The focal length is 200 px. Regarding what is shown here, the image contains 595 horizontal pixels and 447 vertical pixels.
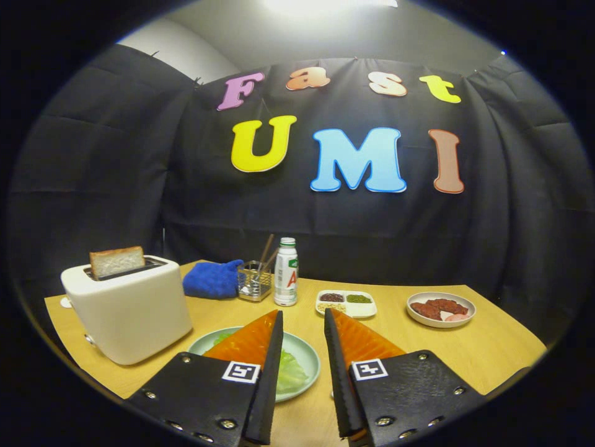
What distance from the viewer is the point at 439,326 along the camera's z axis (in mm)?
317

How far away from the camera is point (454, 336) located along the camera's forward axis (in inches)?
10.72

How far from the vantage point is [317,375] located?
20.5cm

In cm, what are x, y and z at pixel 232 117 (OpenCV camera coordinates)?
(-34.7, -64.8, 90.0)

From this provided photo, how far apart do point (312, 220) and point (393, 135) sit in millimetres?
516

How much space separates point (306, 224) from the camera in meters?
0.78

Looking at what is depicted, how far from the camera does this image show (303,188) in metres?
0.78

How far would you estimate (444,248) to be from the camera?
0.64 metres

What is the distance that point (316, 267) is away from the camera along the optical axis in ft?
2.52

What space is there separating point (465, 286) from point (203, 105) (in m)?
1.75

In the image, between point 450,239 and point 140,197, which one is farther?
point 140,197

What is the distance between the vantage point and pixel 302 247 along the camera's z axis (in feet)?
2.56

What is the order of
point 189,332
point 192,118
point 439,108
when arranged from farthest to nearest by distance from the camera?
point 192,118
point 439,108
point 189,332

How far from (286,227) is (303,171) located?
0.863 ft

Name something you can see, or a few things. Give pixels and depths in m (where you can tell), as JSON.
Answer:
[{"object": "green cap", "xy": [288, 241], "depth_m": 0.513}, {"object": "cream-white boxy toaster", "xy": [128, 310]}, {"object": "blue cloth mitt", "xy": [212, 279], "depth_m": 0.512}, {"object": "crinkled light green leafy greens", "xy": [289, 371], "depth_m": 0.218}, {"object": "light wooden tabletop", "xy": [497, 354]}]

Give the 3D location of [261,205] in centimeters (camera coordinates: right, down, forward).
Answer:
(-15.1, -8.5, 83.1)

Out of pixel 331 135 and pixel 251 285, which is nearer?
pixel 251 285

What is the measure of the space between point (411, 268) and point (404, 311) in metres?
0.28
